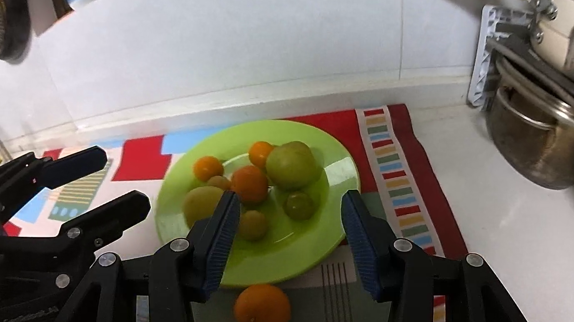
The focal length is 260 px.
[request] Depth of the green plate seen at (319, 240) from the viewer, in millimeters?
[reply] 204 millimeters
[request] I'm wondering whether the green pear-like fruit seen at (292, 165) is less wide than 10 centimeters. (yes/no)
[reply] yes
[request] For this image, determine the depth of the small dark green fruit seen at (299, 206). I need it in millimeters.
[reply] 227 millimeters
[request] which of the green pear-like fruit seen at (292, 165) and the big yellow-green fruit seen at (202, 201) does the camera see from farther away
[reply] the green pear-like fruit
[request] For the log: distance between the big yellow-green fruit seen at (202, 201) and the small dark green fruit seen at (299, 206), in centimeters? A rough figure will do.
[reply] 9 centimeters
